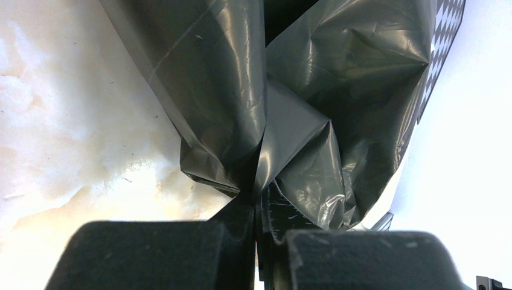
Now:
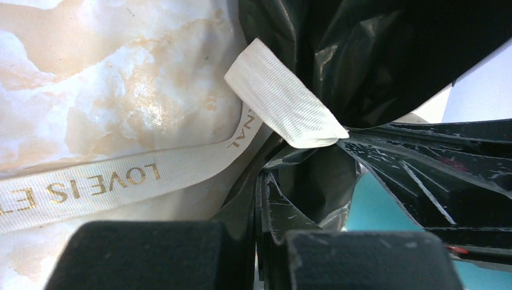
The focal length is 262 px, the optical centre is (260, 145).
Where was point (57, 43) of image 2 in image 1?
[68, 225]
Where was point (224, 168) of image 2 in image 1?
hidden
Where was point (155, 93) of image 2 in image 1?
hidden
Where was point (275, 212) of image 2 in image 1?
on the gripper
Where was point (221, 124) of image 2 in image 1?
hidden
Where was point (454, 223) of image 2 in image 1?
out of view
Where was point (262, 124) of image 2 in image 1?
hidden
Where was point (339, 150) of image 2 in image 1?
hidden
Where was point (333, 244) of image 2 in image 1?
on the gripper
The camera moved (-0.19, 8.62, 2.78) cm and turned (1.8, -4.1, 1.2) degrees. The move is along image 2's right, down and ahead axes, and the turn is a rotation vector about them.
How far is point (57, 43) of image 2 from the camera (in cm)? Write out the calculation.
Match in image 1: (68, 225)
Lens distortion: small
With the camera's turn undone = (68, 225) rotated by (-1.8, 4.1, -1.2) degrees = (95, 234)
Shift in y = 234 - 43 = 191 px
Pixels from centre = 234 - 145 = 89 px
Depth = (focal length × move down - pixels from centre × move ahead) / shift = (262 × 8.62 - 89 × 2.78) / 191 = (2258.44 - 247.42) / 191 = 2011.02 / 191 = 10.5 cm
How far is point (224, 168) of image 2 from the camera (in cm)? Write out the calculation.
Match in image 1: hidden, so can't triangulate
Depth ≈ 17.5 cm
